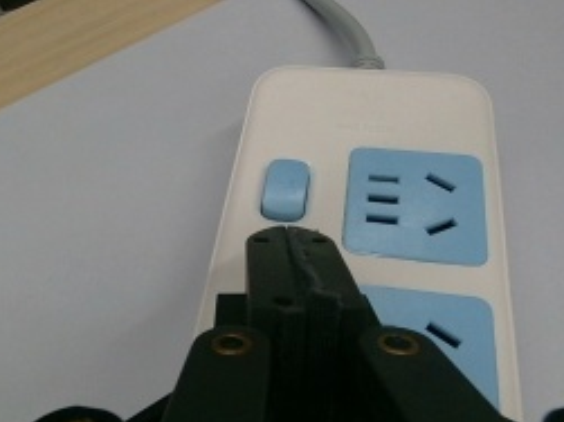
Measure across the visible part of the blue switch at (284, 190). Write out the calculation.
Physical span ≈ 1.1 cm
Endpoints: (264, 190), (306, 190)
Apparent span = 306 − 264 = 42 px
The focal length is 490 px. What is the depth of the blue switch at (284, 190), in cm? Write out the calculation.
Distance = focal length × physical span ÷ apparent span = 490 × 1.1 ÷ 42 = 12.8 cm
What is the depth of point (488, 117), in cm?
13.7
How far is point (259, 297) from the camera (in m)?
0.082
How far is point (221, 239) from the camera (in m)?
0.125
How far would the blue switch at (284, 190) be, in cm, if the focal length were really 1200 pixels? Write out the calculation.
Distance = focal length × physical span ÷ apparent span = 1200 × 1.1 ÷ 42 = 31.4 cm
